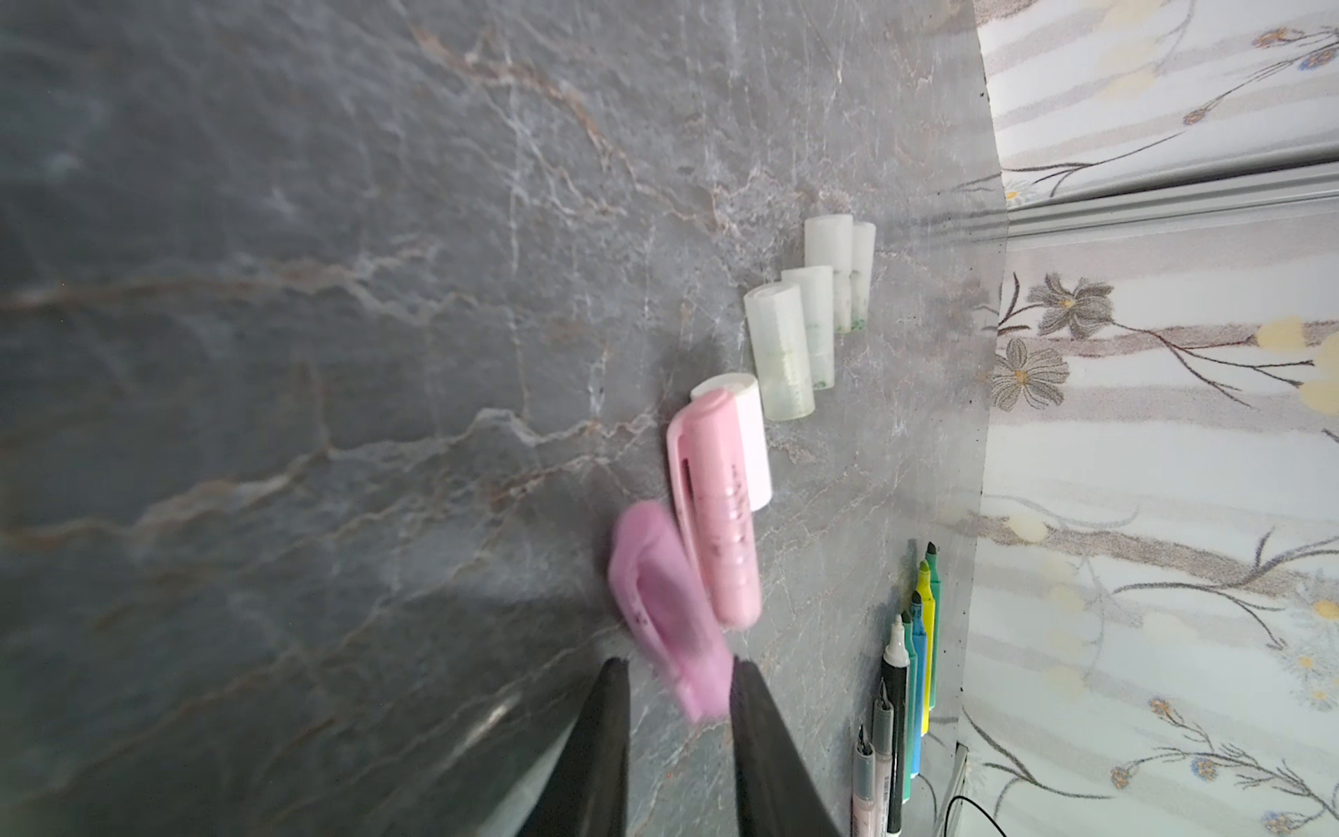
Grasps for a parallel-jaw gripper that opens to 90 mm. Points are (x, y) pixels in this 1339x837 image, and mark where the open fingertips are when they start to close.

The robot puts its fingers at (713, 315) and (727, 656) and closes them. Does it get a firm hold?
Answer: Yes

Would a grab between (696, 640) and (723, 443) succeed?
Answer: No

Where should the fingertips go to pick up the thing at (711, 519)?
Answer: [[614, 571], [773, 461]]

